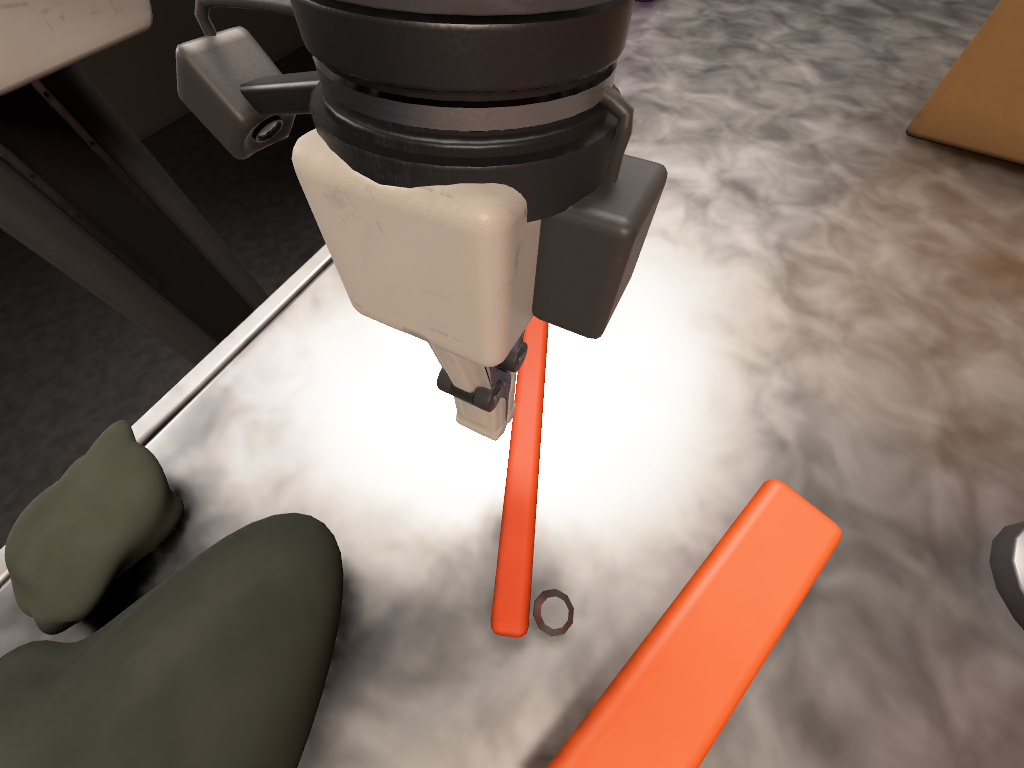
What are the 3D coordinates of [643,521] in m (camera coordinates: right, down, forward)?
(0.087, 0.091, 0.251)

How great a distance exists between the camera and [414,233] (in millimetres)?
77

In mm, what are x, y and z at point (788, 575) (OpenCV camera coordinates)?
(160, 111, 221)

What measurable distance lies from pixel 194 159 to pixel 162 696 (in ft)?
8.51

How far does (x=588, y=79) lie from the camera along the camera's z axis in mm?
69

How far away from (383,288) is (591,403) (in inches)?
8.69

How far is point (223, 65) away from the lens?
112mm

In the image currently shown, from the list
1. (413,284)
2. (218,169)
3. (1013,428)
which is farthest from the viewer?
(218,169)

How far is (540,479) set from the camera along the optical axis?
10.43 inches

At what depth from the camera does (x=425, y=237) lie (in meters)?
0.08

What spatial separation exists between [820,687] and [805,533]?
0.260ft

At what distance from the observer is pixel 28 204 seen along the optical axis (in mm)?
511

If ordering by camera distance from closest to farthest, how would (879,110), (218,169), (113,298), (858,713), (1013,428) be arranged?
(858,713)
(1013,428)
(879,110)
(113,298)
(218,169)

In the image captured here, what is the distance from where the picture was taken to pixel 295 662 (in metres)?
0.17

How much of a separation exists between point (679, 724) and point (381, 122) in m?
0.27

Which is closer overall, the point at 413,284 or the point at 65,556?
the point at 413,284

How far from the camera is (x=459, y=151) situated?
67 mm

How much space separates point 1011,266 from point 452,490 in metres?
0.55

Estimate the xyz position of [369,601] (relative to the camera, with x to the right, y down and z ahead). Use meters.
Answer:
(-0.086, 0.131, 0.230)

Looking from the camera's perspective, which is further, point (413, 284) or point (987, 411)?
point (987, 411)

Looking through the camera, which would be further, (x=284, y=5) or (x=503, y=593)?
(x=503, y=593)

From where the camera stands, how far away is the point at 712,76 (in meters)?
0.54

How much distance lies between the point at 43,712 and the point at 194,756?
0.242 ft
